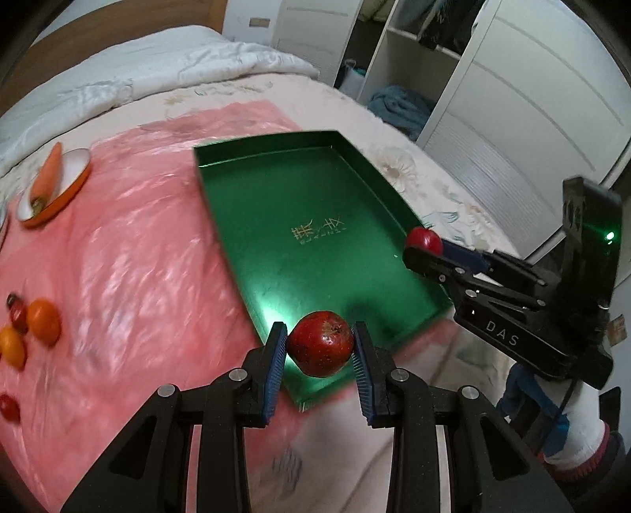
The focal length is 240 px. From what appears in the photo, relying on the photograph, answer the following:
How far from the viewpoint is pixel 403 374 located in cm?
7.4

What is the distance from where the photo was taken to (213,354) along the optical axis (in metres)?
0.163

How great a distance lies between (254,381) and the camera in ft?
0.243

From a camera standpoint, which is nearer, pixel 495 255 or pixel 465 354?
pixel 495 255

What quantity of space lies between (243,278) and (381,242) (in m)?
0.160

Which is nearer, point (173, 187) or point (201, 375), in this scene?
point (201, 375)

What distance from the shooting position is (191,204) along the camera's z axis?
23.3cm

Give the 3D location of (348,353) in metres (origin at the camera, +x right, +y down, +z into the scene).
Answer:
(0.015, 0.041, 0.109)

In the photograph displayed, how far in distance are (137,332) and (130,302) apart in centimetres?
2.9

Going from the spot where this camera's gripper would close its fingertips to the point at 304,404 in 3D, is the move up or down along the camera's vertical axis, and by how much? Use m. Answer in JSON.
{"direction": "down", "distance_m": 0.059}

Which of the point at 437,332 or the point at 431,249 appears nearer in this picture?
the point at 431,249

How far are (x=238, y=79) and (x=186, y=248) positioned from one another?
0.620 meters

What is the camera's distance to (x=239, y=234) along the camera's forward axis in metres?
0.232

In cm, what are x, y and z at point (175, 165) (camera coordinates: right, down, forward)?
(-18.4, -13.2, 25.9)

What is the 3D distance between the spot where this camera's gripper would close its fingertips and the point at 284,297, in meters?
0.086

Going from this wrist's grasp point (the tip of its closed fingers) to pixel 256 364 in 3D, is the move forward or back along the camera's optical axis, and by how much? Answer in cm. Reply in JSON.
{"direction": "back", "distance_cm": 4.7}

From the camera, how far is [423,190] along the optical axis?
0.371 meters

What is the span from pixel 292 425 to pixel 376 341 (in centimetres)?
10.6

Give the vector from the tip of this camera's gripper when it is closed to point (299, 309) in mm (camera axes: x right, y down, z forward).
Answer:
(-14, 3, 78)

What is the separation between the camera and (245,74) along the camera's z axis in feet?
1.749

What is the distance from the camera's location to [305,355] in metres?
0.108

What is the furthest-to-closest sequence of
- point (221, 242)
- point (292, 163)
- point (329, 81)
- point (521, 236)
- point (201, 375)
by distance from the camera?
point (329, 81), point (521, 236), point (292, 163), point (221, 242), point (201, 375)

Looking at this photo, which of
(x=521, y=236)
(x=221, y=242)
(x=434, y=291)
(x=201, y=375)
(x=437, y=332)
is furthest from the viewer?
(x=521, y=236)

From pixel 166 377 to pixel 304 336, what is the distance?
123 millimetres

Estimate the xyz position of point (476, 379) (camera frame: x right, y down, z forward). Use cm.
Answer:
(16.0, 11.3, 18.3)

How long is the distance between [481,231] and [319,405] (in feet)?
1.254

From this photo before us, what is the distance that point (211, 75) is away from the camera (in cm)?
46.6
